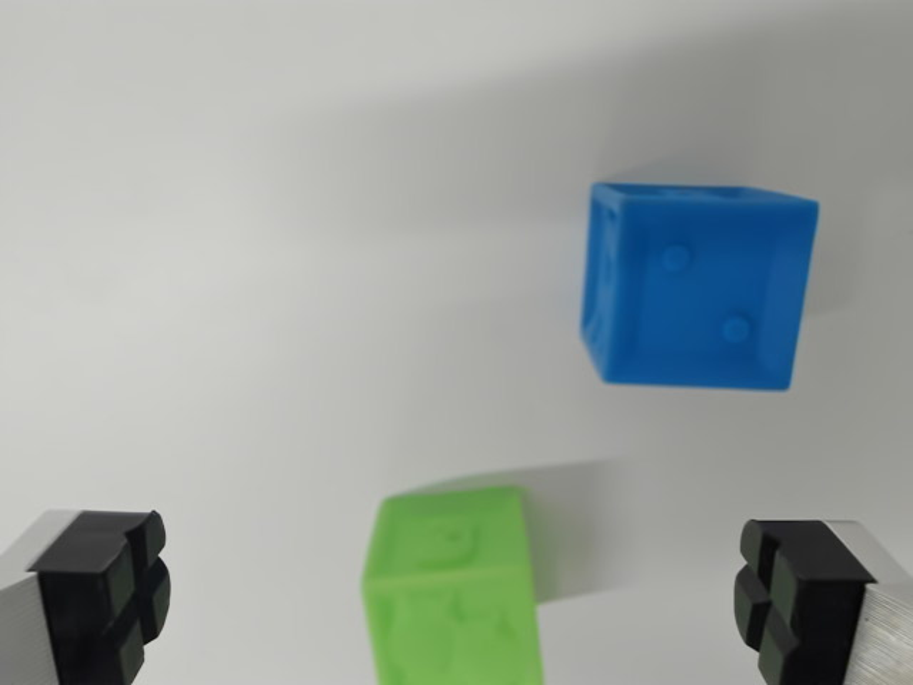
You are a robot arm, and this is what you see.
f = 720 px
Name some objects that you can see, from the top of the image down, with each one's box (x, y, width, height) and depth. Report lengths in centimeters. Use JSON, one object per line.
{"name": "blue cube", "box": [581, 184, 236, 206], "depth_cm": 20.0}
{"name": "green cube", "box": [364, 488, 178, 197], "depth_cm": 22.5}

